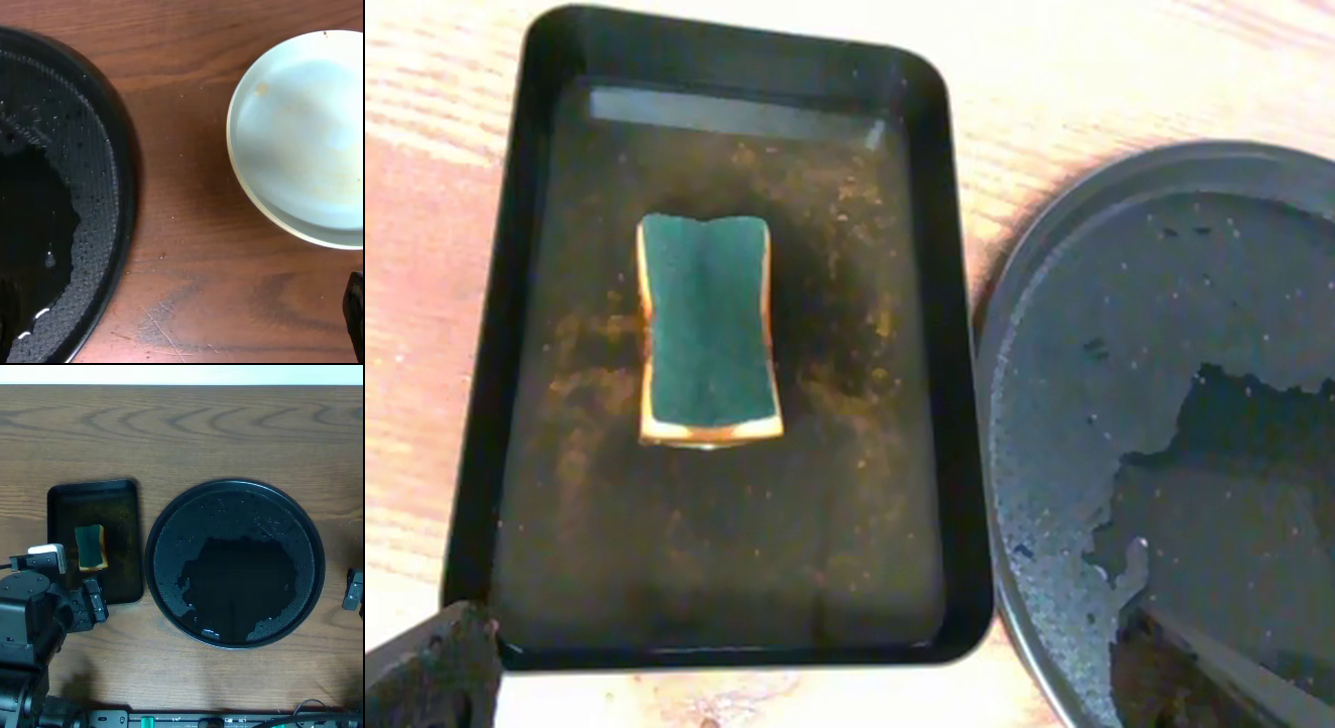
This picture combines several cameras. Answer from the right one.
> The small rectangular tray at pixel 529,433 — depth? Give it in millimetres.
279 millimetres
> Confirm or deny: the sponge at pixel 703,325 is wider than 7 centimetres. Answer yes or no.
No
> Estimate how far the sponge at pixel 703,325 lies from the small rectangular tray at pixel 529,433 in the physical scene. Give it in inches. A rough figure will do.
3 inches
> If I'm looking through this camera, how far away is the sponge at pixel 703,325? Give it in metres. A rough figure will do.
0.28 metres
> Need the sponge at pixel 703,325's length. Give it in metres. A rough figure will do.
0.09 metres
